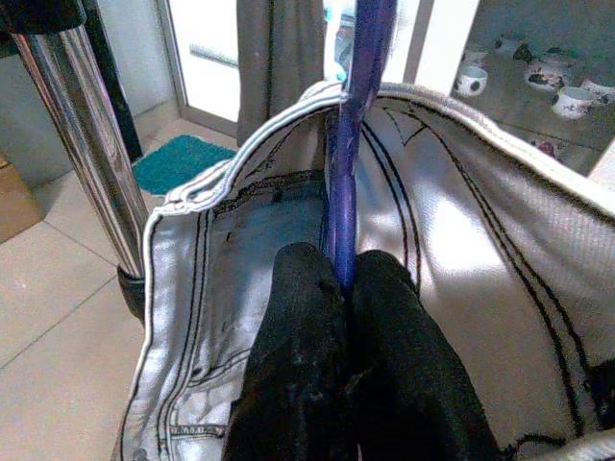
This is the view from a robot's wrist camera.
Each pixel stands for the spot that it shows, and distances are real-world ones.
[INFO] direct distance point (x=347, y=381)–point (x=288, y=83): 1037 mm
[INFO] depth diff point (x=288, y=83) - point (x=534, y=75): 390 mm
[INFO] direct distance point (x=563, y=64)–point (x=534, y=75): 42 mm
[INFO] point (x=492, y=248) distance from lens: 104 mm
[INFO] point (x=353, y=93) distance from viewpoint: 73 mm
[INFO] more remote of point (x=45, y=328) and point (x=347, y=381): point (x=45, y=328)
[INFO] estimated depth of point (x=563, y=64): 592 mm
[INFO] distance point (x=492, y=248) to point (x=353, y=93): 60 mm
